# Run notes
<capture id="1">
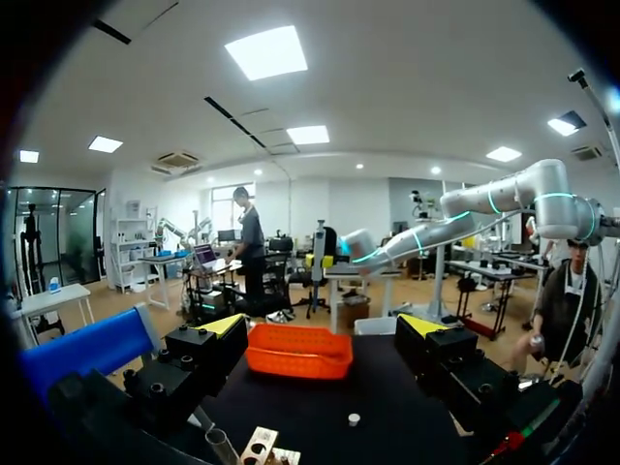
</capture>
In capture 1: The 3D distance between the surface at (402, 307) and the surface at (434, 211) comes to 1.26 metres.
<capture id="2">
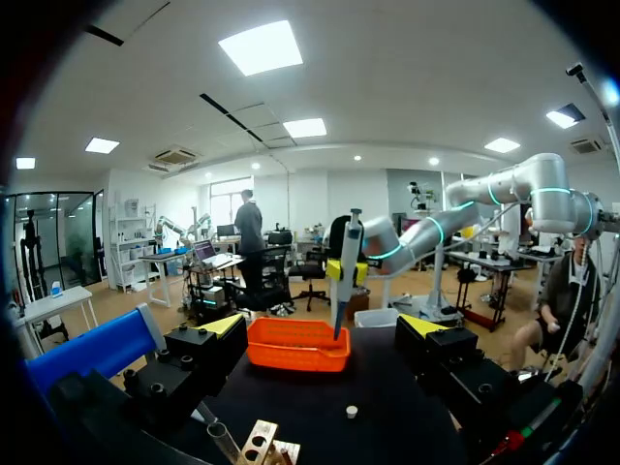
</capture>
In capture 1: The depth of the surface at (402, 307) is 2.38 metres.
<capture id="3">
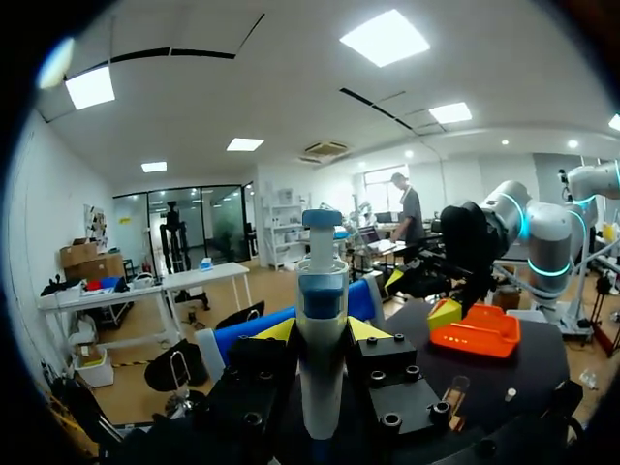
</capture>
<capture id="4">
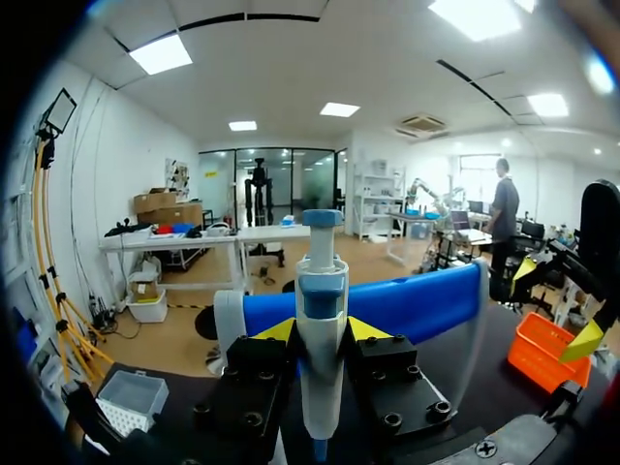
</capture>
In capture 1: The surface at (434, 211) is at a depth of 2.18 metres.
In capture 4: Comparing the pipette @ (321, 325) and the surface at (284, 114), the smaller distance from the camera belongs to the pipette @ (321, 325).
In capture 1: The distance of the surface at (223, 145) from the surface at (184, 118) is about 1.14 metres.
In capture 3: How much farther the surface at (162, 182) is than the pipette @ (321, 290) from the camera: 4.06 metres.
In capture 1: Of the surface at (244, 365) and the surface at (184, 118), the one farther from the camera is the surface at (184, 118).
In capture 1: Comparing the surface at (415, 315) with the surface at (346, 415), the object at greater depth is the surface at (415, 315).
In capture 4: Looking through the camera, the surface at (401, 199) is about 4.54 metres away.
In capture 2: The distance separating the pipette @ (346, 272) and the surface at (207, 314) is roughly 2.55 metres.
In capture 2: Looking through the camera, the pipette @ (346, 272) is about 0.30 metres away.
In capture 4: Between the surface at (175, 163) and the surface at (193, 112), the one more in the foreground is the surface at (193, 112).
